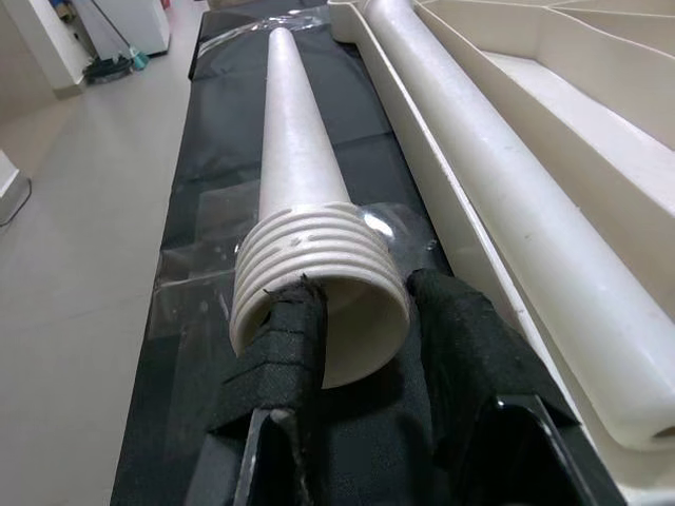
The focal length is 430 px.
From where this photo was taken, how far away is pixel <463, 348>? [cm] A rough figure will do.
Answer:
About 7 centimetres
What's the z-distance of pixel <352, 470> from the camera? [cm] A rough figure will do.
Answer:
About 11 centimetres
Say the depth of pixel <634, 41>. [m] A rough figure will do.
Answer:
About 0.23 metres
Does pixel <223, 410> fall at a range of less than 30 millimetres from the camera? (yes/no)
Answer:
No
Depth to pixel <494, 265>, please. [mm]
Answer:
About 113 millimetres
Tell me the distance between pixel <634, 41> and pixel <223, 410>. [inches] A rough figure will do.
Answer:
About 11 inches
